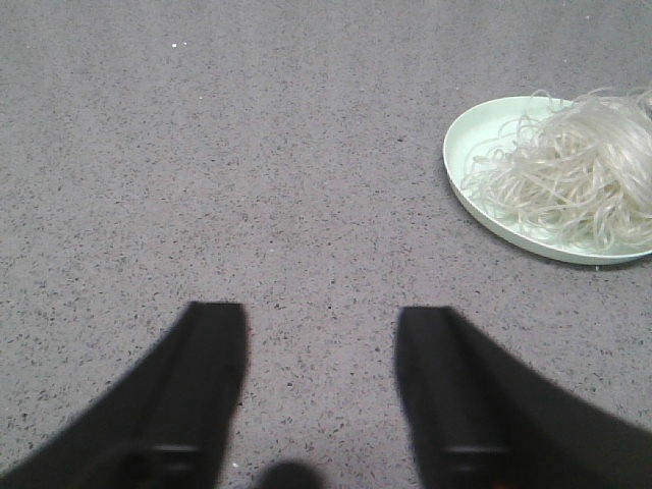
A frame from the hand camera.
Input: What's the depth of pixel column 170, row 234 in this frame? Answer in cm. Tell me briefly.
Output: Roughly 35.4 centimeters from the viewpoint.
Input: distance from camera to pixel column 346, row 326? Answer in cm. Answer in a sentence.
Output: It's about 30.7 centimeters away.
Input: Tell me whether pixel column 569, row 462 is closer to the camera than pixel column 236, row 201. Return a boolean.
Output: true
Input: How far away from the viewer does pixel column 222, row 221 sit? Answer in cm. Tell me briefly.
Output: Around 36.4 centimeters.
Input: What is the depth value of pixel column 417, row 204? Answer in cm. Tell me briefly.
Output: 38.1 centimeters from the camera.
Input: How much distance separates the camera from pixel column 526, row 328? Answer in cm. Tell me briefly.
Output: 30.9 centimeters, roughly.
